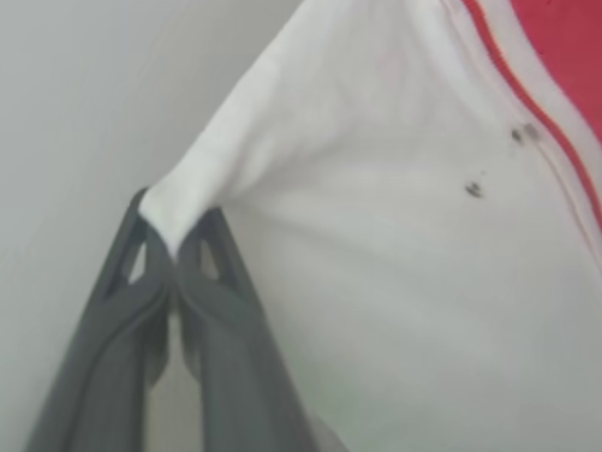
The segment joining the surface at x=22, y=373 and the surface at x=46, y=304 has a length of 104 millimeters.
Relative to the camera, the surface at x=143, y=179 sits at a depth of 518 millimeters.
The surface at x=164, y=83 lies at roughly 470 millimeters from the camera.
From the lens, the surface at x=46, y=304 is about 566 millimeters away.
